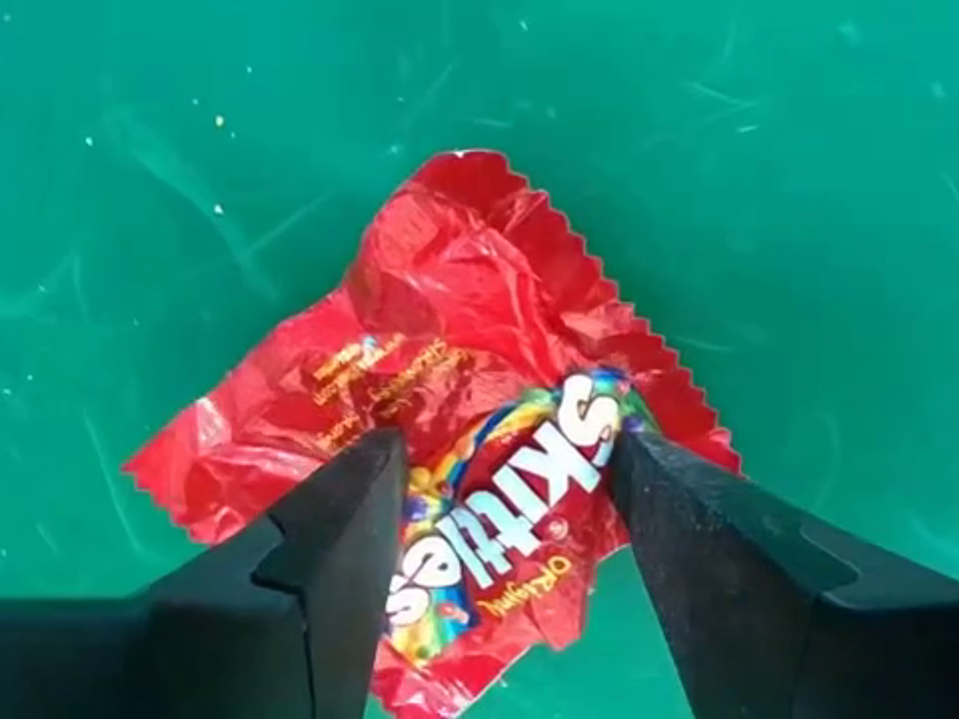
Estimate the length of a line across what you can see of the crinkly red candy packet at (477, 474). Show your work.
Real span ~ 6.4 cm
Opposite edges: (309, 308), (590, 586)
Span in the image = sqrt((590 - 309)**2 + (586 - 308)**2) = 395 px
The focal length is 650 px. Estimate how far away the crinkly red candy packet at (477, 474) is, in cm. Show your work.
Depth = focal length * real span / span in the image = 650 * 6.4 / 395 = 10.5 cm
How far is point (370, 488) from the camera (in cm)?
8.2
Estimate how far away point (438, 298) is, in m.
0.10
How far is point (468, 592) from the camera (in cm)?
10.4
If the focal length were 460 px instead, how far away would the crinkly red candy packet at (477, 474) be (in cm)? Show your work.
Depth = focal length * real span / span in the image = 460 * 6.4 / 395 = 7.5 cm
